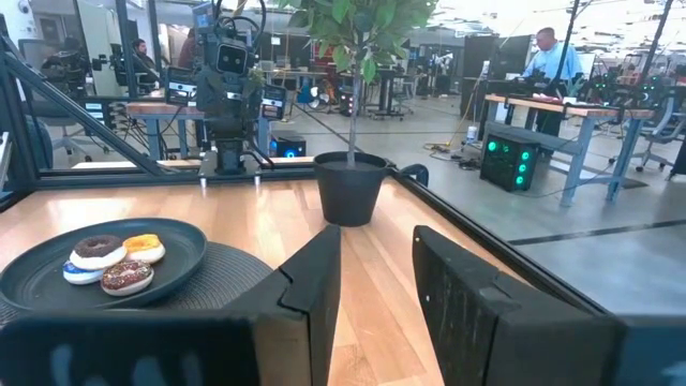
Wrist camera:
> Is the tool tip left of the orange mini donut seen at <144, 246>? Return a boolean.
false
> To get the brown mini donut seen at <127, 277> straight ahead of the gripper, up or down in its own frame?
down
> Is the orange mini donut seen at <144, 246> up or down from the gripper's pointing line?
down
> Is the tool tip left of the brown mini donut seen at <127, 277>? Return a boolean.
false
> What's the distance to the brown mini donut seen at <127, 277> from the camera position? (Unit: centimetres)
about 36.6 centimetres
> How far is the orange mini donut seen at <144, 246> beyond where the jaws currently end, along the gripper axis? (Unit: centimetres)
about 26.8 centimetres
